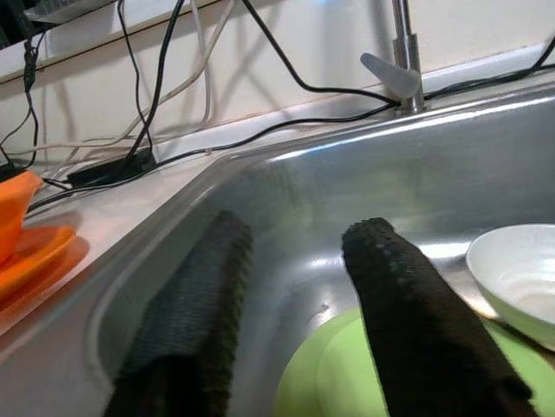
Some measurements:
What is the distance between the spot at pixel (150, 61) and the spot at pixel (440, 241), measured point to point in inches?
19.4
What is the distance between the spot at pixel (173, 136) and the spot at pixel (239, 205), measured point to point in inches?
9.5
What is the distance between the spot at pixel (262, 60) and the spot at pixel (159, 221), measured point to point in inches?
12.1
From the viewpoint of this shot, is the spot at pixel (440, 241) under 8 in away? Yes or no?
No
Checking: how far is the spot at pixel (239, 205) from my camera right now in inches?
16.4
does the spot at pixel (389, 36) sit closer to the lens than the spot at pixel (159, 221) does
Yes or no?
No
